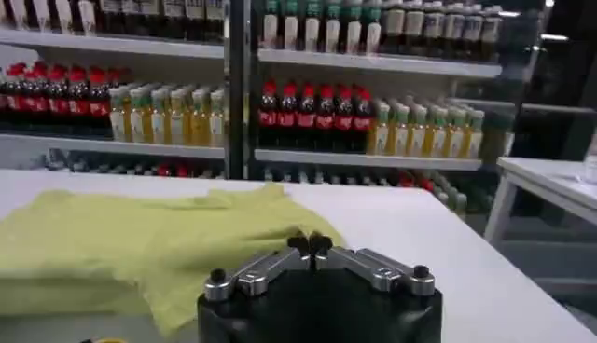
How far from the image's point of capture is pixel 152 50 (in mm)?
1065

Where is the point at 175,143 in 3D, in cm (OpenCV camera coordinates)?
(-47.7, -13.0, 116.4)

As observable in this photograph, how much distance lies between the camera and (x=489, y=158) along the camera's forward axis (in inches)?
45.63

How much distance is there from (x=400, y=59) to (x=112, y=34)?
1.037 metres

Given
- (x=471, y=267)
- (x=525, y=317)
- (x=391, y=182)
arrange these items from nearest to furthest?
(x=525, y=317), (x=471, y=267), (x=391, y=182)

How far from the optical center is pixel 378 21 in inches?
42.96

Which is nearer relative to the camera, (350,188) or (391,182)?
(350,188)

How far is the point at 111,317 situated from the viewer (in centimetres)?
30.6

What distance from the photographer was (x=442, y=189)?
1.338 m

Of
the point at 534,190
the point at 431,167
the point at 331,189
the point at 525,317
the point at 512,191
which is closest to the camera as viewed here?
the point at 525,317

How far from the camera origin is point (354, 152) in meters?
1.199

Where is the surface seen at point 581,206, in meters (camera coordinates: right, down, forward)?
(0.709, 0.073, 0.776)

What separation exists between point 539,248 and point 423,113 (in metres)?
1.343

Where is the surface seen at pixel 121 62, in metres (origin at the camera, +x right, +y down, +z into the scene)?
(-0.776, -0.492, 1.316)

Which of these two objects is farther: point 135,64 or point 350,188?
point 135,64

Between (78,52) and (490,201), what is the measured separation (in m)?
1.787

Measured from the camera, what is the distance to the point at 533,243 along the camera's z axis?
1.863m

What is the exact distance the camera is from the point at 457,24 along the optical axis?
1.091m

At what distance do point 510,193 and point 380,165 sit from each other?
44.5 centimetres

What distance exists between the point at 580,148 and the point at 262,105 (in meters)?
1.956

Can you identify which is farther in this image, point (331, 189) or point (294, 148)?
point (294, 148)

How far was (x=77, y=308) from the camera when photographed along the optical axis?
1.010ft

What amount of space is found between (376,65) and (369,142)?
27.9cm
